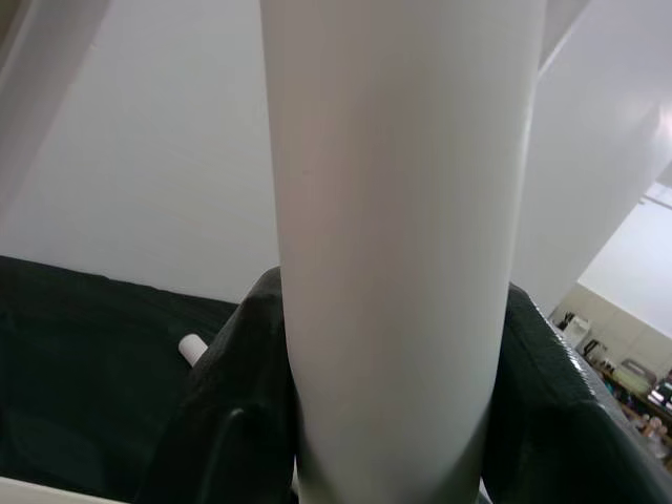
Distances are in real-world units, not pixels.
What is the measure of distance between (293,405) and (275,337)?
1.0 cm

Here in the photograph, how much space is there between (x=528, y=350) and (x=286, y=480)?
1.58 inches

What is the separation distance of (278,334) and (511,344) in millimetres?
35

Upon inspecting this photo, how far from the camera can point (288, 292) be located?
0.062 meters

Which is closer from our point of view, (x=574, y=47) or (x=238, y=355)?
(x=238, y=355)

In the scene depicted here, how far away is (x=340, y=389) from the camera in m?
0.059

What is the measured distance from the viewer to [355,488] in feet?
0.205

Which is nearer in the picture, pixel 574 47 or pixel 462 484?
pixel 462 484

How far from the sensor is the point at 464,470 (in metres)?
0.064

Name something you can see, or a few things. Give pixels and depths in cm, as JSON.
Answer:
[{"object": "white leg", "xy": [399, 240], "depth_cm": 5.4}]

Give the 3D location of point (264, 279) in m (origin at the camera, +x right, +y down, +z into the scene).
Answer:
(-0.013, 0.005, 0.078)

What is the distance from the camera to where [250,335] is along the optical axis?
0.064m

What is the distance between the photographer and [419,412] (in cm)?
5.8

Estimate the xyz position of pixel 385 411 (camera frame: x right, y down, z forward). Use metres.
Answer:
(0.007, 0.021, 0.058)

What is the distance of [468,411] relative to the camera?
0.199ft

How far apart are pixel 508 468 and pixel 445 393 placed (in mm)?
16

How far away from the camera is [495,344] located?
61mm

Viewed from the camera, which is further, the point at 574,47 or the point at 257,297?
the point at 574,47
